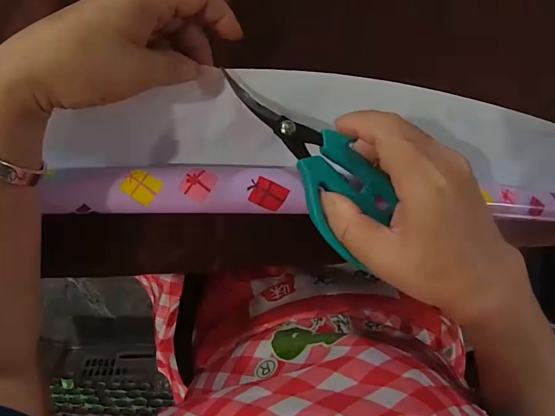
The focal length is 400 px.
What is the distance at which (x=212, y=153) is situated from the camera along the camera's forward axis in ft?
0.865

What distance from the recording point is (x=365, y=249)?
215mm

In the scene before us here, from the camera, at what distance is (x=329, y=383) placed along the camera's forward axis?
0.205 meters

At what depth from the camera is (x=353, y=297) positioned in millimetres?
373

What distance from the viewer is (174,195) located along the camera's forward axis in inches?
9.40

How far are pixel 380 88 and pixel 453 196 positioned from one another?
0.383 ft

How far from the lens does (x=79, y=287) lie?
1016 mm

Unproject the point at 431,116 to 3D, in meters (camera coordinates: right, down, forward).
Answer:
(0.122, -0.072, 0.288)

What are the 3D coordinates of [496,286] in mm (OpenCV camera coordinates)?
(131, 42, 205)

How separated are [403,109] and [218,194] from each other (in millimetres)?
151

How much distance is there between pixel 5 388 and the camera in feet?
0.580

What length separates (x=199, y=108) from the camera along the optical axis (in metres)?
0.248

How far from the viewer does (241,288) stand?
40.7cm

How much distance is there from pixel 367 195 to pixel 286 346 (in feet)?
0.436

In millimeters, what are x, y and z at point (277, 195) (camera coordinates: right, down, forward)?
(0, -8, 256)
